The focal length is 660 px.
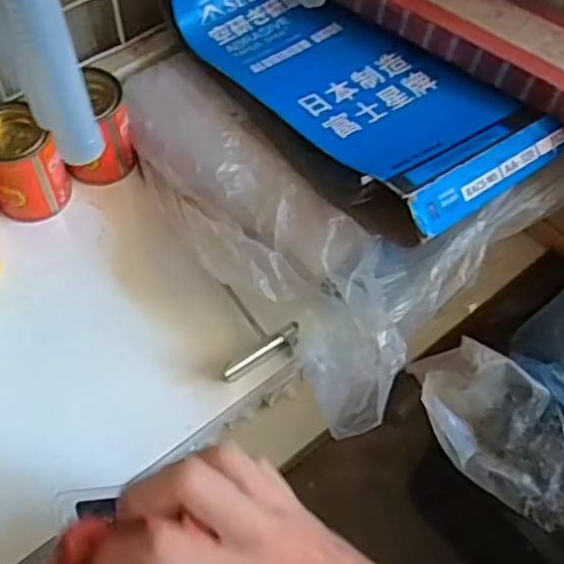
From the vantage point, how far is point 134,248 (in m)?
0.49

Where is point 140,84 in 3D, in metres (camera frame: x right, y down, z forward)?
(-0.111, -0.155, 0.522)

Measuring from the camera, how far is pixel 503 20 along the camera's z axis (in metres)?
0.52

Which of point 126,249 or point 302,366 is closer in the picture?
point 302,366

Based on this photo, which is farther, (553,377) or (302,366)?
(553,377)

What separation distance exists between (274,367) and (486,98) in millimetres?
256

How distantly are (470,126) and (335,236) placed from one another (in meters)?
0.13

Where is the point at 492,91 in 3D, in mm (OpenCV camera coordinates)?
(156, -141, 502)

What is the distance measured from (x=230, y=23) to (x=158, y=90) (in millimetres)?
87

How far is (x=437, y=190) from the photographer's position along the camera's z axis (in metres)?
0.43

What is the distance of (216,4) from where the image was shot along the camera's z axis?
0.54 meters

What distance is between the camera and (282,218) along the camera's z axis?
446mm

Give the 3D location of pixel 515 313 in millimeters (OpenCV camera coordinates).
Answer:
(299, 41, 850)

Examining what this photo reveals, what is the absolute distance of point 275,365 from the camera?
0.44m

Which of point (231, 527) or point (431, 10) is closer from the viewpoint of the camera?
point (231, 527)

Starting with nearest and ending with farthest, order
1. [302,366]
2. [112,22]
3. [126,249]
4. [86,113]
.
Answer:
1. [86,113]
2. [302,366]
3. [126,249]
4. [112,22]

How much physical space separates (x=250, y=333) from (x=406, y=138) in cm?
17.3

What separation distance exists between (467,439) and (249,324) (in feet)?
0.78

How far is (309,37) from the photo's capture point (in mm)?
537

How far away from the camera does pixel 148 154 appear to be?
499 mm

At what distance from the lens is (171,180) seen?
491mm

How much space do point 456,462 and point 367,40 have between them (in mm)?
358

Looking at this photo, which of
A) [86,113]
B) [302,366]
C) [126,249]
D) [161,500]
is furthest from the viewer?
[126,249]
